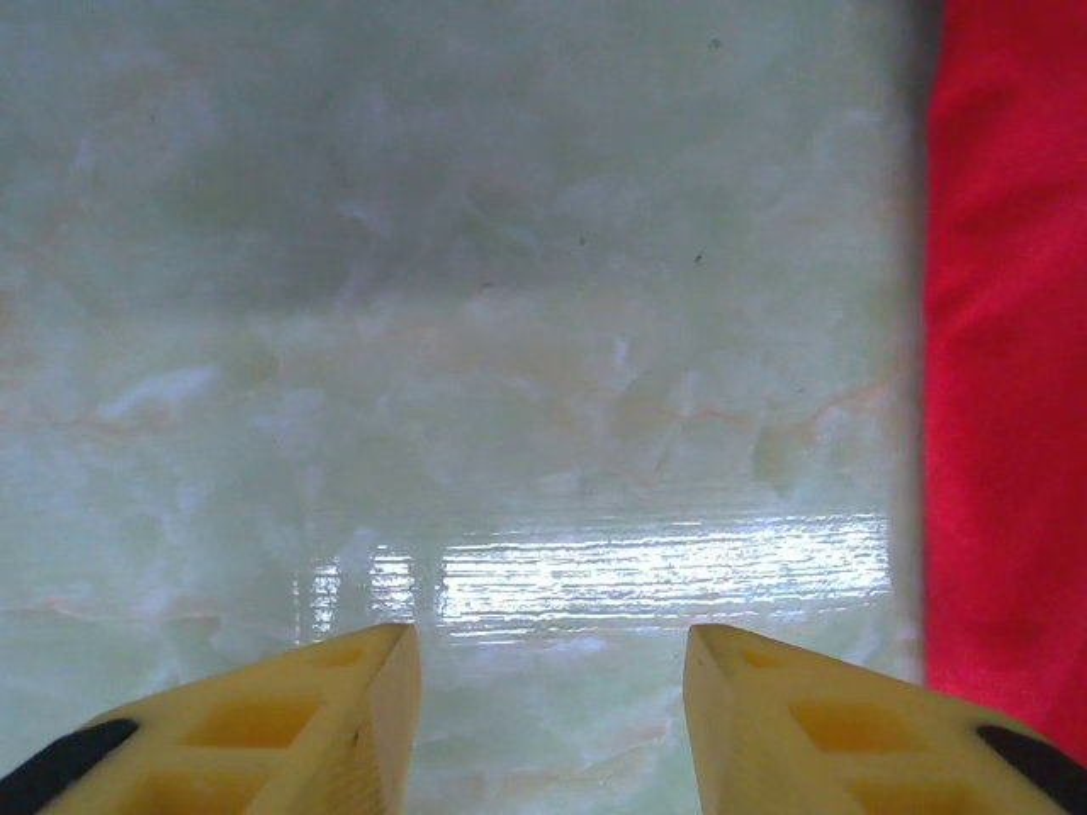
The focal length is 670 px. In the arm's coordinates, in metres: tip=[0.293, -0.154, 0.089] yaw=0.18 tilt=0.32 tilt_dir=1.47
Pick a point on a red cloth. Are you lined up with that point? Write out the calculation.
Red cloth: at (1006, 287)
Where the gripper would land: (525, 464)
Gap right in the picture ≈ 0.111 m
Gap up in the picture ≈ 0.046 m
Picture right, in the arm's axes = (cos(yaw), sin(yaw)) = (cos(0.18), sin(0.18)) = (0.984, 0.179)
Picture up, in the arm's axes = (-sin(yaw), cos(yaw)) = (-0.179, 0.984)
Move = gap right * picture right + gap up * picture up = 0.111 * (0.984, 0.179) + 0.046 * (-0.179, 0.984) = (0.101, 0.065) m
Goal = tip + move = (0.293, -0.154) + (0.101, 0.065) = (0.394, -0.089) m
Length of the move = sqrt(0.101^2 + 0.065^2) = 0.120 m
Lined up (within 0.02 m)? 0.120 >= 0.02, so no
